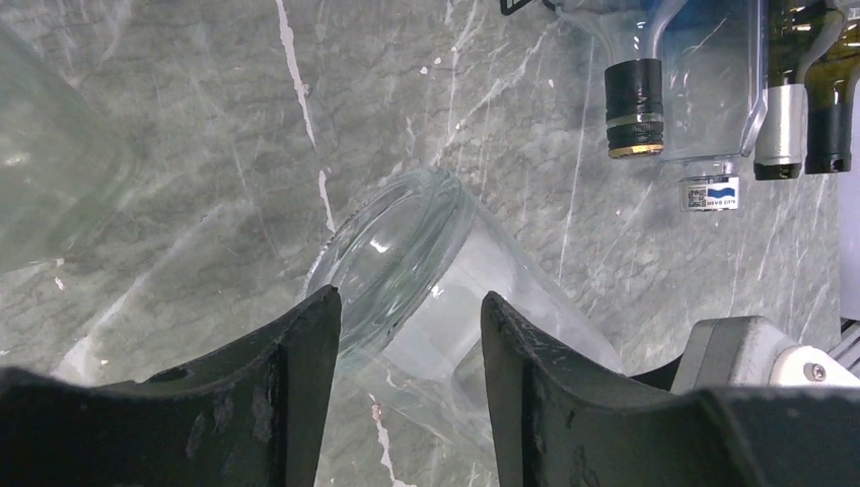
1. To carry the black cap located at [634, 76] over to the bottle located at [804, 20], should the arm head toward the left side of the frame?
no
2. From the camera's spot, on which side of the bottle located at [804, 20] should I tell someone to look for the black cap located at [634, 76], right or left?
left
